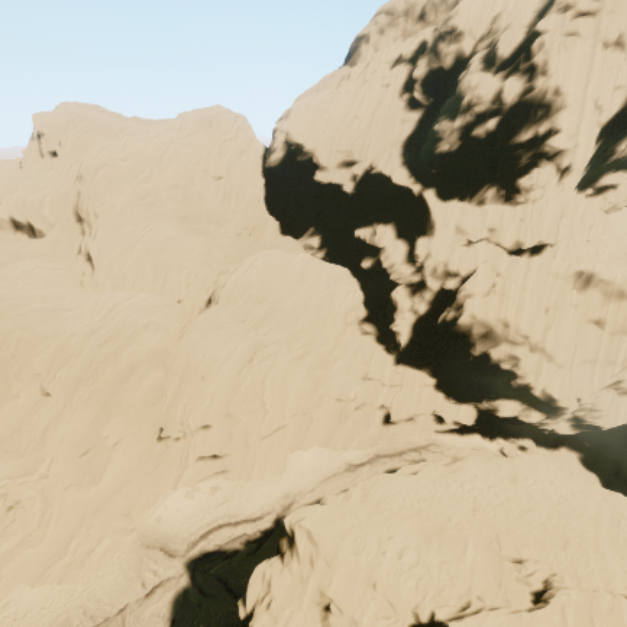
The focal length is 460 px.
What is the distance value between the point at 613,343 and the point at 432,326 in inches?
571

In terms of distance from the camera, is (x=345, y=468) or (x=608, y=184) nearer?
(x=345, y=468)

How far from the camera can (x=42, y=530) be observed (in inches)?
1240

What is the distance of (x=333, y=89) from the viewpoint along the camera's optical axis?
53.9 m

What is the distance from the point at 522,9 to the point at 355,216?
2286 centimetres

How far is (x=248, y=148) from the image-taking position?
55905 mm

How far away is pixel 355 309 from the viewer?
45630mm

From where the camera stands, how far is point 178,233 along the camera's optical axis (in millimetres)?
46000

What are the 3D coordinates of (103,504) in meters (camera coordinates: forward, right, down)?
(33.22, -14.63, 13.32)

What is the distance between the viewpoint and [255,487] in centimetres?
3745

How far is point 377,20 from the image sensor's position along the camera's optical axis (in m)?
52.2

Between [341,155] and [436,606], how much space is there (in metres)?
42.3

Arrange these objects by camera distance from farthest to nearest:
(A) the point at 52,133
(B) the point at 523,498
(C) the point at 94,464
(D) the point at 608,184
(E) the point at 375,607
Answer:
1. (A) the point at 52,133
2. (D) the point at 608,184
3. (C) the point at 94,464
4. (B) the point at 523,498
5. (E) the point at 375,607

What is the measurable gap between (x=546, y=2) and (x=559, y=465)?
34784 millimetres

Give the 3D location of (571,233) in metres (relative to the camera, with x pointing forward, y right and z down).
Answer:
(38.79, 22.12, -6.87)

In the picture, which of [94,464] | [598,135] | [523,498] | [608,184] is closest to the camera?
[523,498]

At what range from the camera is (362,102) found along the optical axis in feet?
162

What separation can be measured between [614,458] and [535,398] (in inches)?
416

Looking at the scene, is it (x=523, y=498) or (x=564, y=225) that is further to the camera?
(x=564, y=225)

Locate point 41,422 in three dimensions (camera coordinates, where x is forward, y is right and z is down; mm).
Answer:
(32782, -18709, 7434)

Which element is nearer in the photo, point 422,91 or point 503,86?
point 503,86

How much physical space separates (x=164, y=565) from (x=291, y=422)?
45.0 ft

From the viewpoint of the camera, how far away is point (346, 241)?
50945 millimetres
